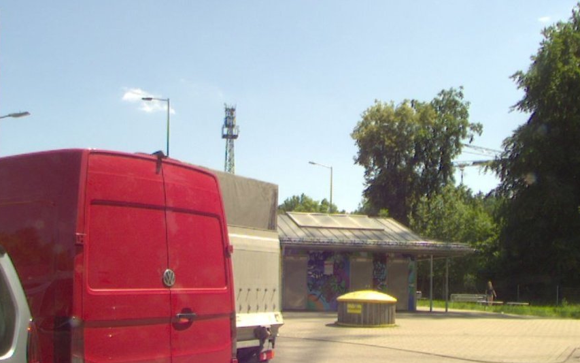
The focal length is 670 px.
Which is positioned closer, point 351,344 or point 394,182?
point 351,344

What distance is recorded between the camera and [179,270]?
5.58m

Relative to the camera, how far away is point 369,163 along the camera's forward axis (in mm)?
65658

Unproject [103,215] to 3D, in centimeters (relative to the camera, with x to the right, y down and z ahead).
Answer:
(-142, 25, 506)

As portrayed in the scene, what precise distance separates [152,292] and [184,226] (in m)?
0.69

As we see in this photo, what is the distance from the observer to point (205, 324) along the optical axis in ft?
18.8

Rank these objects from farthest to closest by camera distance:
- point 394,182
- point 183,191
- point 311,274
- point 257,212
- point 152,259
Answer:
point 394,182
point 311,274
point 257,212
point 183,191
point 152,259

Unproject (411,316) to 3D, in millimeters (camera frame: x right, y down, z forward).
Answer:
(4769, 5074, 25901)

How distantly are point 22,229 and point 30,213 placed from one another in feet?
0.47

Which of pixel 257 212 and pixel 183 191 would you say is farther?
pixel 257 212

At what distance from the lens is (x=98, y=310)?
16.0 feet

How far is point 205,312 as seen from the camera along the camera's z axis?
5.77 m

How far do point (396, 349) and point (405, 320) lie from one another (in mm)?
8935

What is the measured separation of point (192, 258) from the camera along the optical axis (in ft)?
18.8

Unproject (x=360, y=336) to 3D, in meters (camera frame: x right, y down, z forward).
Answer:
(1.96, 4.11, 18.11)

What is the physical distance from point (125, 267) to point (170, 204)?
0.71 m

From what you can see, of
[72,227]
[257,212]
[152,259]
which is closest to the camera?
[72,227]

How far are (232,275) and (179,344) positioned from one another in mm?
973

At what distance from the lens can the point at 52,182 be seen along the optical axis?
16.9 ft

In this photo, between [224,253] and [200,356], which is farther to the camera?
[224,253]

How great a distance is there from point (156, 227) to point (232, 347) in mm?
1376

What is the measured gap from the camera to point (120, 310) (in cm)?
501

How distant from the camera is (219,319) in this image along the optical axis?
19.5 feet
